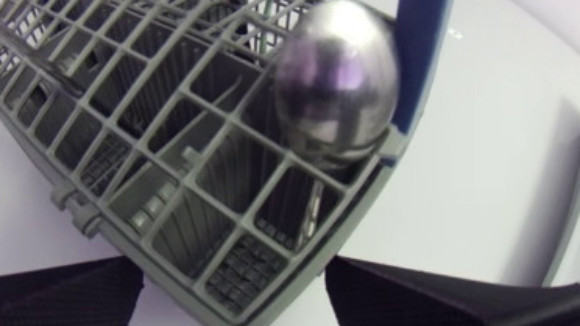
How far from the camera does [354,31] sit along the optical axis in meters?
0.088

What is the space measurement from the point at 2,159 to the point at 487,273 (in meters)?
0.382

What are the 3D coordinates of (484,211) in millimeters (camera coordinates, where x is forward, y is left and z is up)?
(243, -151, -36)

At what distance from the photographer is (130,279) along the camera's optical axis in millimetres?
91

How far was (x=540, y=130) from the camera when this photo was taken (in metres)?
0.308

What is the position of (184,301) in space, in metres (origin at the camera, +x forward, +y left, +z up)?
(0.080, 0.025, -0.035)

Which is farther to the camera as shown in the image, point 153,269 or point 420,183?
point 420,183

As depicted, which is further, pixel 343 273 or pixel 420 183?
pixel 420 183

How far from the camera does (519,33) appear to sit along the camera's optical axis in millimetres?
424

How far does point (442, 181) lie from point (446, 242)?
5.0 cm

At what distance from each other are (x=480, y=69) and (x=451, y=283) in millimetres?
360

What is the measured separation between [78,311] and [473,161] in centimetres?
29.0

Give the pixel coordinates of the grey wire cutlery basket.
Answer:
(162, 127)

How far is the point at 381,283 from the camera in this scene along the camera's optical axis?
7.7 centimetres

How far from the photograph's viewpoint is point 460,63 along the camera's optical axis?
34.7 centimetres

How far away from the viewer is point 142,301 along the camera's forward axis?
0.181 metres

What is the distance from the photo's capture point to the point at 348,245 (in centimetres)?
21.6

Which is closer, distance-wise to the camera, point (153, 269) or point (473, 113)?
point (153, 269)

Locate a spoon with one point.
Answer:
(334,77)

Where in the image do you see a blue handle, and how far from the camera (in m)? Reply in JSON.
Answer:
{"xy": [434, 16], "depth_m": 0.088}
